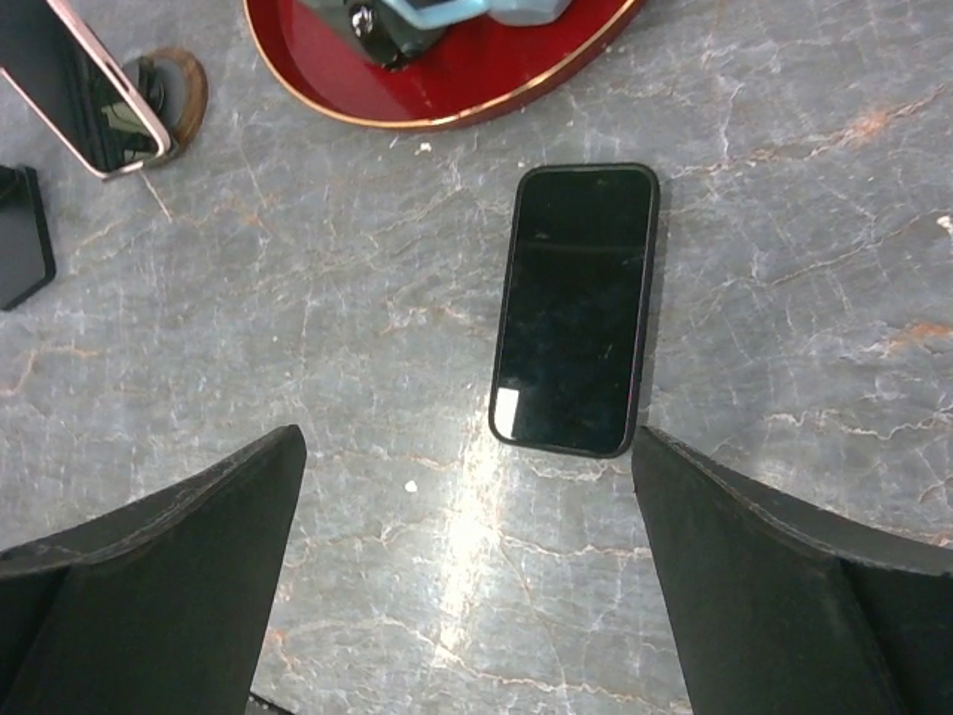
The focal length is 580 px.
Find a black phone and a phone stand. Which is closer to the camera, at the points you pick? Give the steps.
Black phone: at (571, 341), depth ≈ 29.7 cm
Phone stand: at (27, 267), depth ≈ 47.3 cm
Depths: 29.7 < 47.3
Closer to the camera: black phone
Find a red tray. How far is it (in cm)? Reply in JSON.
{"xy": [487, 67], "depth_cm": 33.6}
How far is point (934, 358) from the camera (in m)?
0.249
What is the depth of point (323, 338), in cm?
36.6
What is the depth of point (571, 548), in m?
0.296
